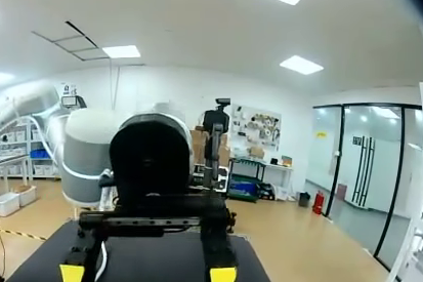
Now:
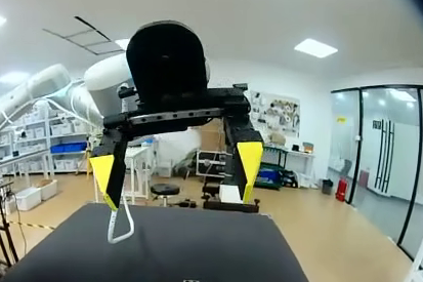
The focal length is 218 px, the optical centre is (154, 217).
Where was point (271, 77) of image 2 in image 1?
[254, 91]
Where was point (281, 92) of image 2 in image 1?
[262, 106]
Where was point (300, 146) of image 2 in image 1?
[279, 159]
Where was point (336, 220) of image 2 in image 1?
[312, 233]
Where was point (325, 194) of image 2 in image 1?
[301, 207]
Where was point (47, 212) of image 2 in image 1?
[25, 219]
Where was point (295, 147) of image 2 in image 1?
[274, 160]
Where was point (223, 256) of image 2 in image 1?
[202, 278]
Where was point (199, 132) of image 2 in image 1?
hidden
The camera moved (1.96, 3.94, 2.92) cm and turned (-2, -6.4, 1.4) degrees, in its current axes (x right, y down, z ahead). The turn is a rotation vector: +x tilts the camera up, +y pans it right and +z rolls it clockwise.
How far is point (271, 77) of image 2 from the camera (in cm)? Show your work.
In image 1: (254, 91)
Lens distortion: too large to triangulate
Depth by eye ≈ 316.8 cm
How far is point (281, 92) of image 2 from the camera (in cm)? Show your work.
In image 1: (262, 106)
Lens distortion: too large to triangulate
Depth by eye ≈ 327.0 cm
